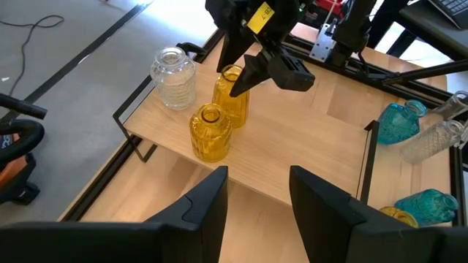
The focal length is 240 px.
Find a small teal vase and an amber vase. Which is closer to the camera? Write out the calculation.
Small teal vase: at (398, 119), depth ≈ 53.5 cm
Amber vase: at (235, 105), depth ≈ 37.1 cm
Depths: 37.1 < 53.5
Closer to the camera: amber vase
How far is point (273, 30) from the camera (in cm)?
27.0
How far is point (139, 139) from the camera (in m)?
0.55
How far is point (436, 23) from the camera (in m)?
0.80
